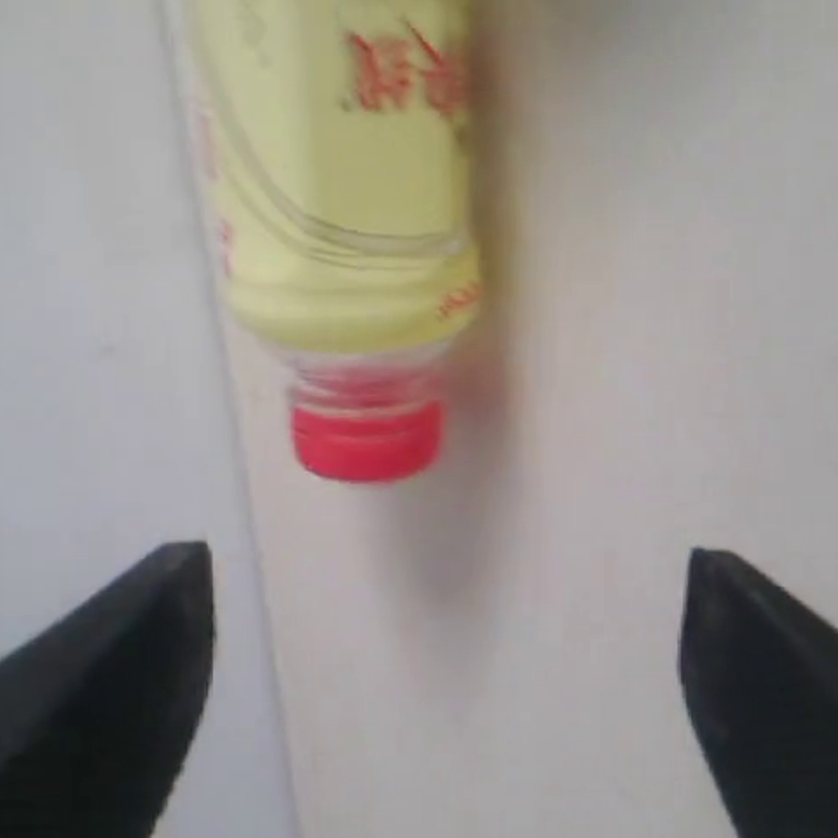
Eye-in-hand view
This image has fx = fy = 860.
I can touch the bottle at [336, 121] with my fingertips by moving 2.4 centimetres to the left, 6.0 centimetres up and 7.6 centimetres forward.
